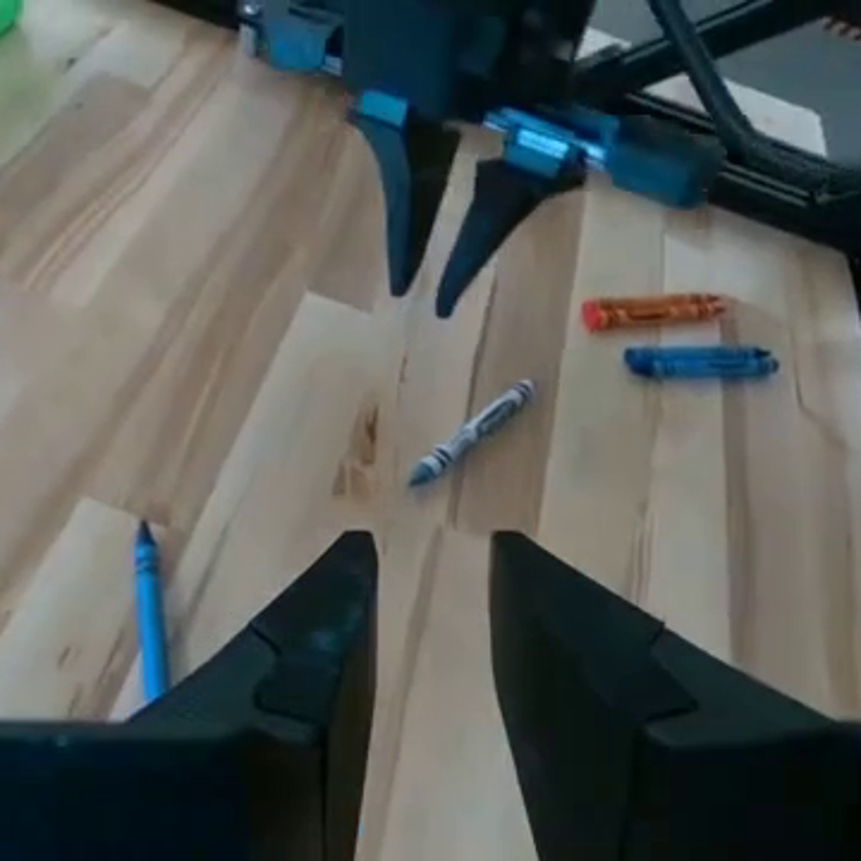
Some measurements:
### I want a half-size crop that excludes the orange-red crayon at [689, 307]. Which half do I discard, left or right?
right

### Leave the leftmost of the two items and take the other. Which one gets taken, the grey crayon at [484, 426] or the orange-red crayon at [689, 307]?
the orange-red crayon

### If you scanned the image starting at its left edge, which would you reach last, the blue crayon at [149, 582] or the grey crayon at [484, 426]?
the grey crayon

### From the wrist camera's view, on which side of the gripper, left or right, could another object sit while sharing the blue crayon at [149, 582]'s side?
left

